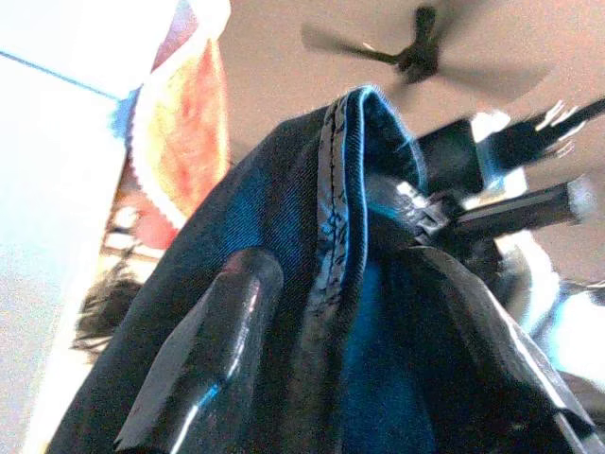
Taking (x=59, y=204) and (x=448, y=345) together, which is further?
(x=59, y=204)

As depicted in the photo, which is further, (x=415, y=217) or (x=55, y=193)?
(x=55, y=193)

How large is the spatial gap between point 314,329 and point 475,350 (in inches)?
1.71

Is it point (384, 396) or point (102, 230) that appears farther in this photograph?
point (102, 230)

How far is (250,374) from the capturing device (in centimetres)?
7.0

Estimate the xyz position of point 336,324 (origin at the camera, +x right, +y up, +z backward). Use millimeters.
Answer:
(8, -25, -98)

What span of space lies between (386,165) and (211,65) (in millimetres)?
292

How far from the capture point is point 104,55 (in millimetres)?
302

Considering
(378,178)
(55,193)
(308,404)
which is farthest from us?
(55,193)

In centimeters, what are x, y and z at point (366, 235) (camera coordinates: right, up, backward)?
(1.6, -0.2, -10.0)

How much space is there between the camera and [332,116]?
0.11 m

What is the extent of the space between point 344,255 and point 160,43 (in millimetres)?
314

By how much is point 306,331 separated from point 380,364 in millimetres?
20

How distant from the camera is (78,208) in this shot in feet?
0.99

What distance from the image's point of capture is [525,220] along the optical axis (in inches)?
5.64

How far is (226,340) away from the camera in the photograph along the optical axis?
0.07 m

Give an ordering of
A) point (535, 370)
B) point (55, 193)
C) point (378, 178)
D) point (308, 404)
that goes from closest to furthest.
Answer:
point (535, 370) < point (308, 404) < point (378, 178) < point (55, 193)

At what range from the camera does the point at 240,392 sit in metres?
0.06

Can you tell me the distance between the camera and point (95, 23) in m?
0.29

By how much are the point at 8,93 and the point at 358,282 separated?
0.30 m

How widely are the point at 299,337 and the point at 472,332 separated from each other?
0.04 meters

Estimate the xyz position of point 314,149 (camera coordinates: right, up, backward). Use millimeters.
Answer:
(3, 23, -116)

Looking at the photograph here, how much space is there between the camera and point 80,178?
300 mm
